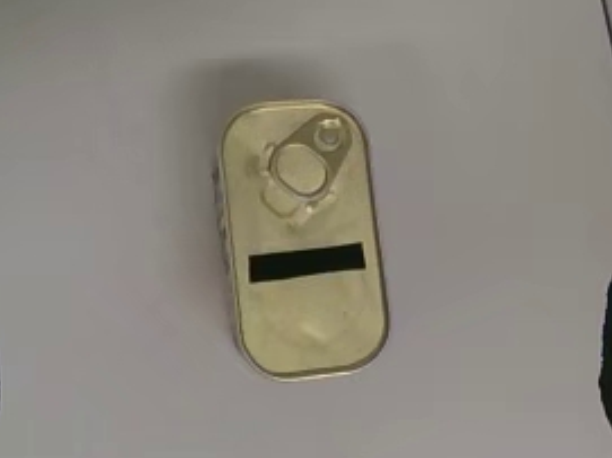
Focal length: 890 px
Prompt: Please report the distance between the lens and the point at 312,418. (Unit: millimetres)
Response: The camera is 365 mm from the point at 312,418.

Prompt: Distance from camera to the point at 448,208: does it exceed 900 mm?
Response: no

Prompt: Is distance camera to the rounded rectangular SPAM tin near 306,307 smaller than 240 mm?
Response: no

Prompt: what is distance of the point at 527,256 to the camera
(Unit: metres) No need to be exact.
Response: The point at 527,256 sits about 0.39 m away.

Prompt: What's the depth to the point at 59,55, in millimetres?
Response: Approximately 364 mm.

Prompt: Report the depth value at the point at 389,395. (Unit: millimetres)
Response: Close to 371 mm.

